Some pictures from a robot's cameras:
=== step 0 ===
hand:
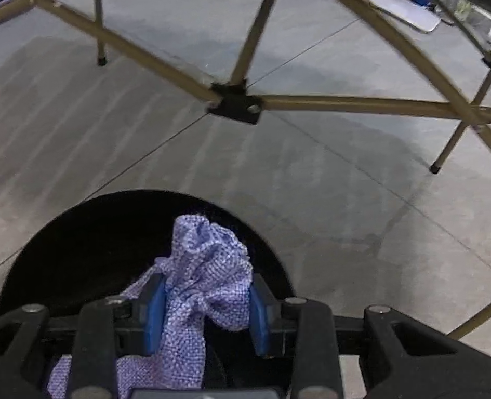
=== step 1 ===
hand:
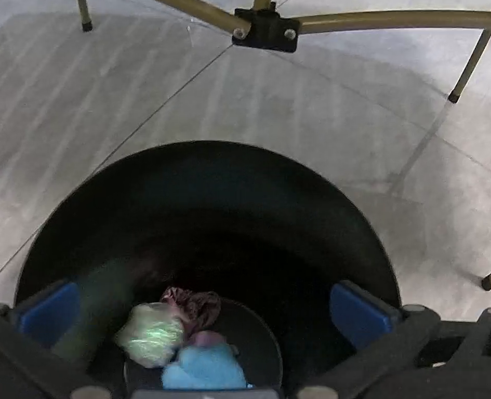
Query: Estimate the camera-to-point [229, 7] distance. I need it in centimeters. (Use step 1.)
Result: Around 83.8 centimeters.
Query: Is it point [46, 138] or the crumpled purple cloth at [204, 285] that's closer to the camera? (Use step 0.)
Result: The crumpled purple cloth at [204, 285] is nearer.
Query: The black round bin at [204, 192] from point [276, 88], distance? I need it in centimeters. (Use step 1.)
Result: Roughly 46.0 centimeters.
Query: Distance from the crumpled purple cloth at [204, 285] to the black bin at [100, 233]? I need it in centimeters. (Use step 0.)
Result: Just about 21.2 centimeters.
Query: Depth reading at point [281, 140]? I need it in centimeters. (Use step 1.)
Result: That's 62.4 centimeters.
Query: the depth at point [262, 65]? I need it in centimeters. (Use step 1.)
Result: The camera is 72.3 centimeters from point [262, 65].
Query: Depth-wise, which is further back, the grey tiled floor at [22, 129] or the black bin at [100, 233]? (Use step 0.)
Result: The grey tiled floor, by depth.
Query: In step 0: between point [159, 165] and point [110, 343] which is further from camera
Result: Point [159, 165], I'd say.
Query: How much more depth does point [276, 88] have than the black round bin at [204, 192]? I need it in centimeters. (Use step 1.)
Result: It's 40.6 centimeters deeper.
